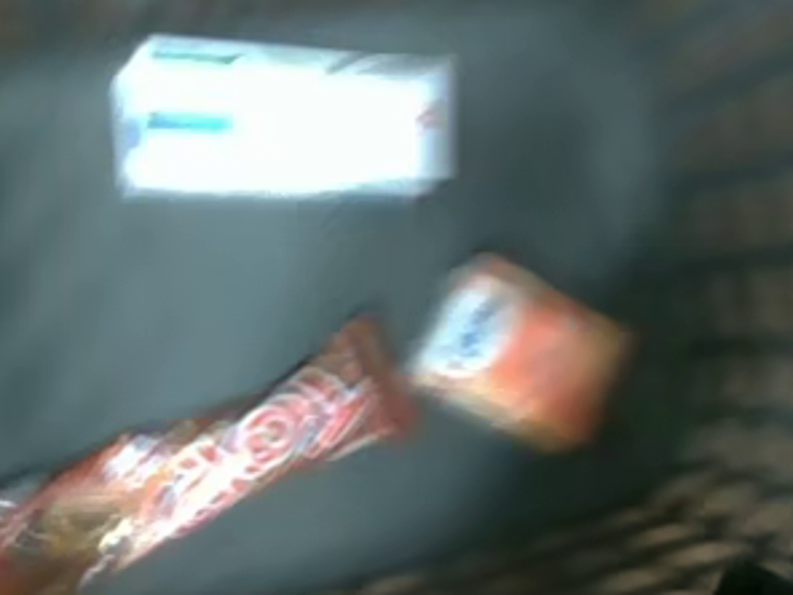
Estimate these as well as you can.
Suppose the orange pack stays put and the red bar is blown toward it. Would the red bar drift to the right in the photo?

yes

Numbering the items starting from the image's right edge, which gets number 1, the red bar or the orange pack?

the orange pack

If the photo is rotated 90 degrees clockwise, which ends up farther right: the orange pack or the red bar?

the orange pack

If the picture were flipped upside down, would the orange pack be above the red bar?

no

